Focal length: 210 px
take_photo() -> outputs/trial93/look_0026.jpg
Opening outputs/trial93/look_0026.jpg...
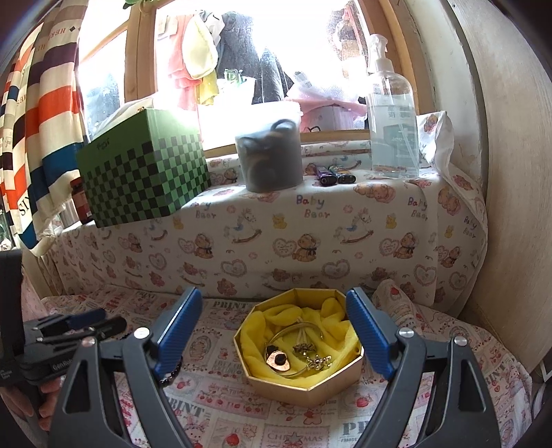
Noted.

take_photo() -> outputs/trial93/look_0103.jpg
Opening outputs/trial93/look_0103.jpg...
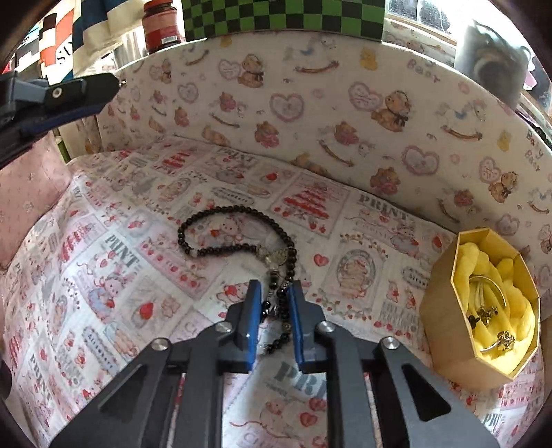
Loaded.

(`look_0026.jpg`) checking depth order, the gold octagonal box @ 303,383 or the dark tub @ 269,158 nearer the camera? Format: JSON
{"answer": "gold octagonal box"}
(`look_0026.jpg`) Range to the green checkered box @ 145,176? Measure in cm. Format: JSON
{"answer_cm": 20.6}
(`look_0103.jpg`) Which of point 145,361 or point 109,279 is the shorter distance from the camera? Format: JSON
{"answer": "point 145,361"}
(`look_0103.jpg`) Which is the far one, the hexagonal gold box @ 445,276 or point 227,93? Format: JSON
{"answer": "point 227,93"}
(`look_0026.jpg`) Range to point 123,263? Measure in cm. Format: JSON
{"answer_cm": 31.1}
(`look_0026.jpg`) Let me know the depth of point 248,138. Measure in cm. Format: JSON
{"answer_cm": 22.3}
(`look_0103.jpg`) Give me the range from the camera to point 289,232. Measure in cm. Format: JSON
{"answer_cm": 15.7}
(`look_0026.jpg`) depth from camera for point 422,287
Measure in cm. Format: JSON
{"answer_cm": 22.6}
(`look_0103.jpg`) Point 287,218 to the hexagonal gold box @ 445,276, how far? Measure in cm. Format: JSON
{"answer_cm": 12.4}
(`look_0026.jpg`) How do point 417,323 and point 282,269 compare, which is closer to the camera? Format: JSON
{"answer": "point 417,323"}
